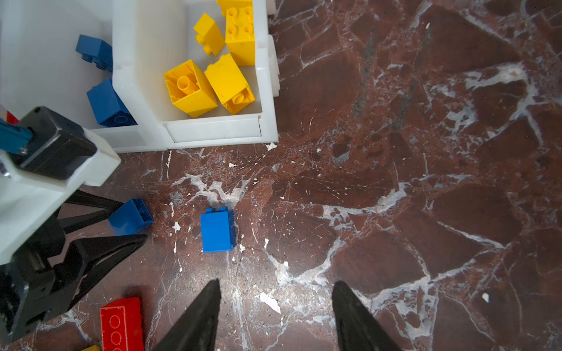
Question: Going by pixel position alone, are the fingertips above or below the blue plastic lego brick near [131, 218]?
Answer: below

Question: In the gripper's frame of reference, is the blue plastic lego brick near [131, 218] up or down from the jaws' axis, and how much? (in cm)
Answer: 5.5cm down

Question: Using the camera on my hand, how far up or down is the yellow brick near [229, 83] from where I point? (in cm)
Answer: 7.7cm up

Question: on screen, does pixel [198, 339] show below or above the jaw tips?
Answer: below

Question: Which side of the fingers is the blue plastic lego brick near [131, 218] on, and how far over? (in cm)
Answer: 16.7cm left

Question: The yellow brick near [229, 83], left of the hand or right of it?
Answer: left

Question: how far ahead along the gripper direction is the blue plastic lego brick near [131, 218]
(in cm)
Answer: roughly 11.9cm

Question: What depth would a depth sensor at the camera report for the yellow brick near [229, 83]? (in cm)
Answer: roughly 19.5cm

